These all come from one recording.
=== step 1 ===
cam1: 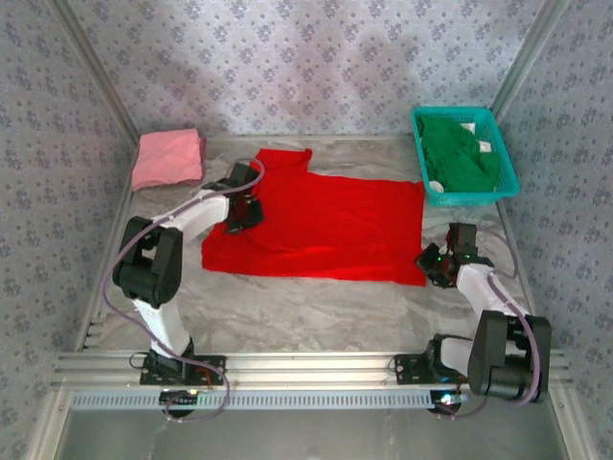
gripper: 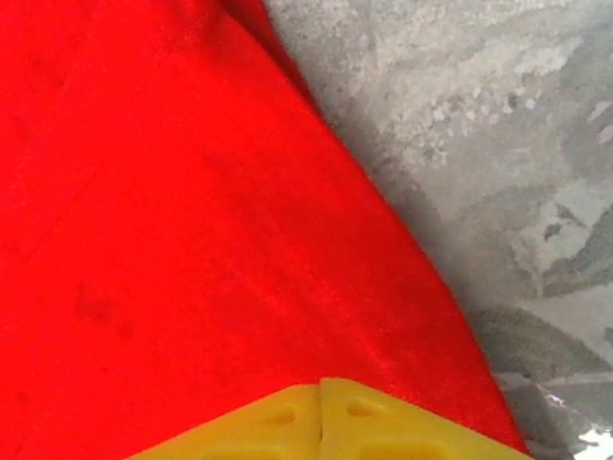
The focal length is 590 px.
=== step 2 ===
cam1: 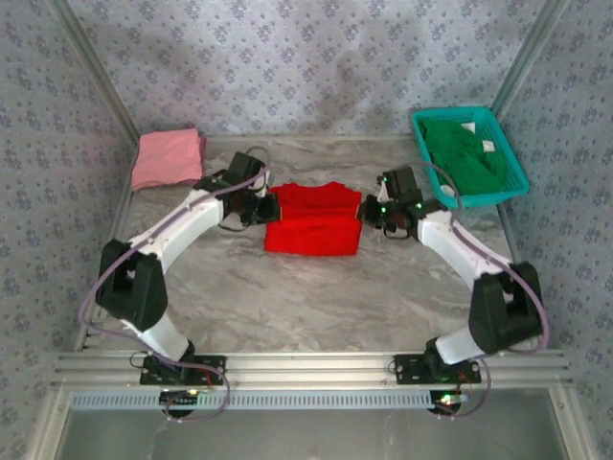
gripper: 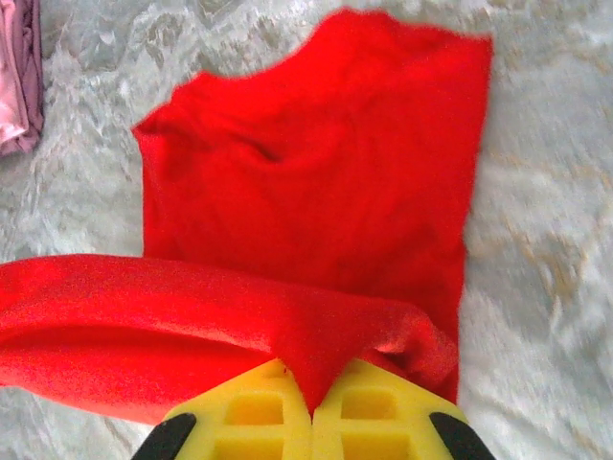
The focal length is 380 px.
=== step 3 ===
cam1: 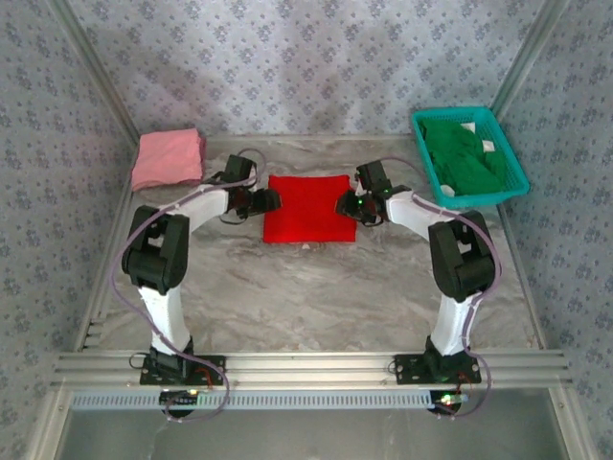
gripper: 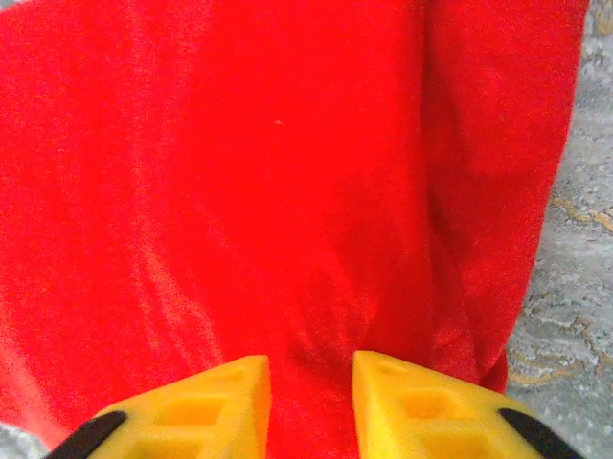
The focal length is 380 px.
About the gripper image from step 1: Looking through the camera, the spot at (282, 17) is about 11 cm away.
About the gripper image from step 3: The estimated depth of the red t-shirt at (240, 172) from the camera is 13 cm.
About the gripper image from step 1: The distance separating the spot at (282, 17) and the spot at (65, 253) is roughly 9 cm.
